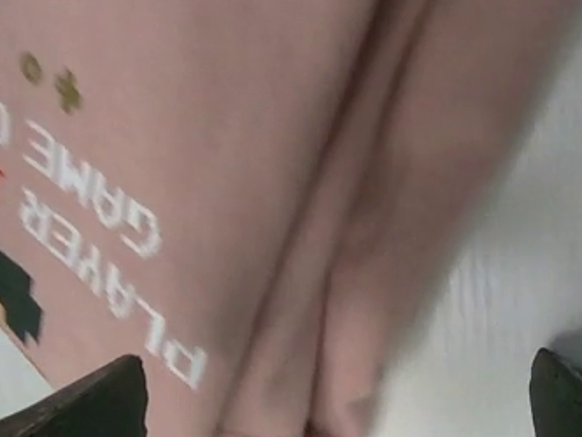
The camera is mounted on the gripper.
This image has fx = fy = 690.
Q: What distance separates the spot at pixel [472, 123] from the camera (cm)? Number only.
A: 12.8
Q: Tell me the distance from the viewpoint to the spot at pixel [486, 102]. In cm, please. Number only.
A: 12.5
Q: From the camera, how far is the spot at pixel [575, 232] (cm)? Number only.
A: 12.3
